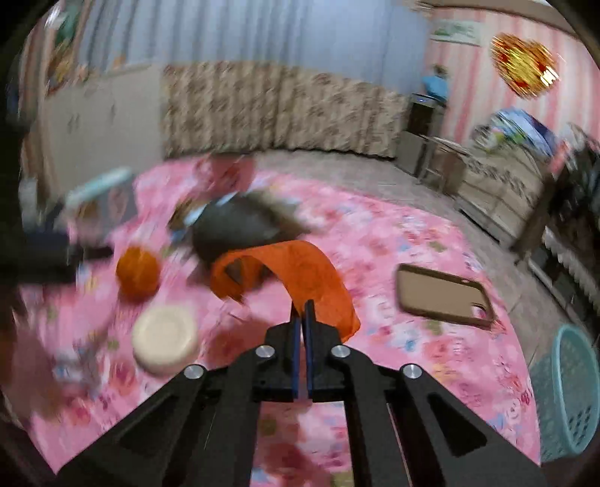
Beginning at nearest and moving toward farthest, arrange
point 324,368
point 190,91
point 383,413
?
1. point 383,413
2. point 324,368
3. point 190,91

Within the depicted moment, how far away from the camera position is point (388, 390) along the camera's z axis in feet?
0.205

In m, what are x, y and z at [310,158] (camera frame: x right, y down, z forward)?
(0.100, -0.912, 2.279)

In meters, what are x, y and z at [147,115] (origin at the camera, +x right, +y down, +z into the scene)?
(-1.059, -0.898, 1.139)

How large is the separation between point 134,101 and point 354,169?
2043mm

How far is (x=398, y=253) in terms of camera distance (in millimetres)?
305

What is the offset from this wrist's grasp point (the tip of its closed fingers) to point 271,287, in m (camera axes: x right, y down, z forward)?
(-0.031, 0.005, 0.100)

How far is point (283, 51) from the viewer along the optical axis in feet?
5.333

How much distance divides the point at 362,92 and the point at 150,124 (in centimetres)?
218.4

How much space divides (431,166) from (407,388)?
9.285 ft

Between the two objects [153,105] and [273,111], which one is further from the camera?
[273,111]

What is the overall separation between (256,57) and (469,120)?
2.333m

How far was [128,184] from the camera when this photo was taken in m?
0.252

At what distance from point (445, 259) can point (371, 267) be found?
5.49 inches

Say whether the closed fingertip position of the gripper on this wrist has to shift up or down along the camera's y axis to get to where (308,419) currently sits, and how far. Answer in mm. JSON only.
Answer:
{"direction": "down", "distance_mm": 82}

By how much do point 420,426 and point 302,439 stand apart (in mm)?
112

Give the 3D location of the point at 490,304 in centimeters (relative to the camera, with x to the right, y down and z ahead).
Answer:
(26.2, 8.0, 23.2)

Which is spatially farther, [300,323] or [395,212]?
[395,212]

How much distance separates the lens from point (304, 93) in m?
2.002

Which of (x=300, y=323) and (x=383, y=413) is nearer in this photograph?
(x=383, y=413)

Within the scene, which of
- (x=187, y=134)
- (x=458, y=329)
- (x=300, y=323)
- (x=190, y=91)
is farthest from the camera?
(x=187, y=134)

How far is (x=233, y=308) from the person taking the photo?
0.201 meters

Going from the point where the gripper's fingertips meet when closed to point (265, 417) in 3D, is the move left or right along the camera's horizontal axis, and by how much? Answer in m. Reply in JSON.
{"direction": "left", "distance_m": 0.025}

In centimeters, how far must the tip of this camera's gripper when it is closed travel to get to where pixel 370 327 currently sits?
10.7

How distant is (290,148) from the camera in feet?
7.879

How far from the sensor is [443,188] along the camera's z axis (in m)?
2.146

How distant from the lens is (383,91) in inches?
84.78
